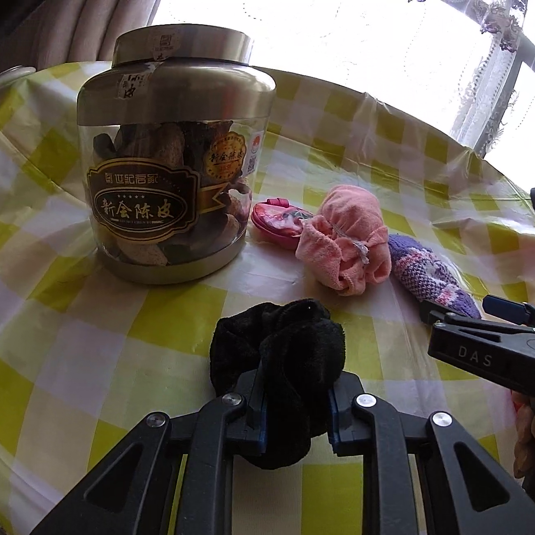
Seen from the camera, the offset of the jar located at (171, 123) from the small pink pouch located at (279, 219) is 4.4 centimetres to the left, 1.8 centimetres up and 13.1 centimetres back.
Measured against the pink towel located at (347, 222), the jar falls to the left in the image.
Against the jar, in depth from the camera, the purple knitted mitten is farther.
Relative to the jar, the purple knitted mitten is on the right in the image.
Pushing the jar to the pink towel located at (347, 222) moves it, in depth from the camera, farther
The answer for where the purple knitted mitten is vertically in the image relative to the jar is down.
